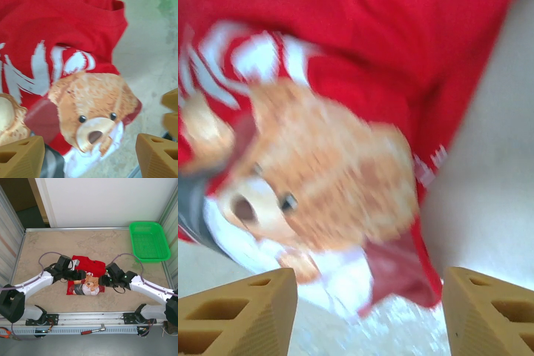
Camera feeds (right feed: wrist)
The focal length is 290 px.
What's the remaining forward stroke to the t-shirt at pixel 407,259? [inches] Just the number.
1.4

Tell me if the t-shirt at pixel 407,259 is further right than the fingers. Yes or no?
Yes

